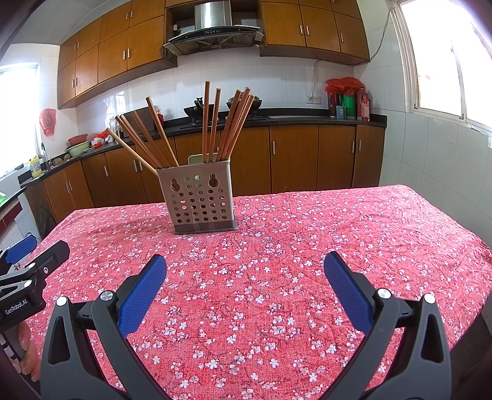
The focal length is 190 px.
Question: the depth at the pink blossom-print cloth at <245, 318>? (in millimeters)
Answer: Around 202 mm.

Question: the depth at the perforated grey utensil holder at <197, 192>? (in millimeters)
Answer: Around 337 mm.

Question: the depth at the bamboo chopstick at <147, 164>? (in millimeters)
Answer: Around 311 mm.

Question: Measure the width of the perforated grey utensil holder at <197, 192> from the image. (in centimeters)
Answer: Around 12.8 cm.

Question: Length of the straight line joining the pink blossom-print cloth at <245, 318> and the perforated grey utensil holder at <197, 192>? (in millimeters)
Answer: Around 227 mm.

